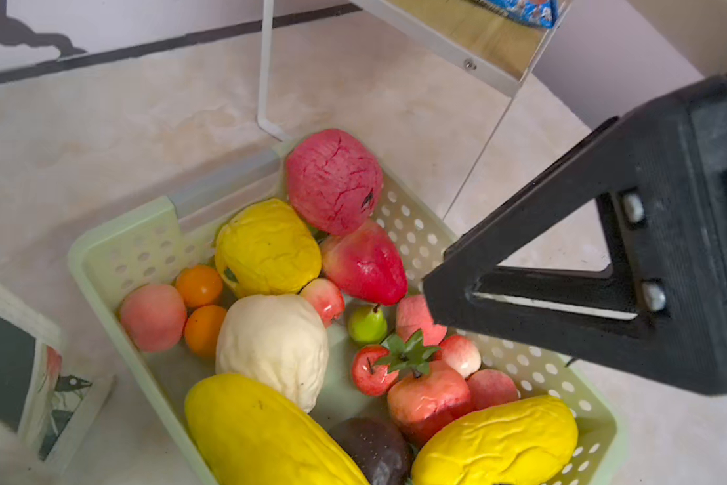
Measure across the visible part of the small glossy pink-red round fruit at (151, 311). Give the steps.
Actual size ≈ 4.2 cm
Edge pixels: (138, 288), (172, 346)
Size in the image = √((172 - 138)² + (346 - 288)²) = 67 px
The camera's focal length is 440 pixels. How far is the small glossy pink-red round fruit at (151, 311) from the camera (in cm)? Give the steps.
Depth = focal length · actual size / size in the image = 440 · 4.2 / 67 = 27.6 cm
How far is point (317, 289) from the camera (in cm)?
32.6
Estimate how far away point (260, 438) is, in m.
0.21
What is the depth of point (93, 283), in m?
0.25
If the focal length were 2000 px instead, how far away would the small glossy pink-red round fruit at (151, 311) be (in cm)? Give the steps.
Depth = focal length · actual size / size in the image = 2000 · 4.2 / 67 = 125.4 cm
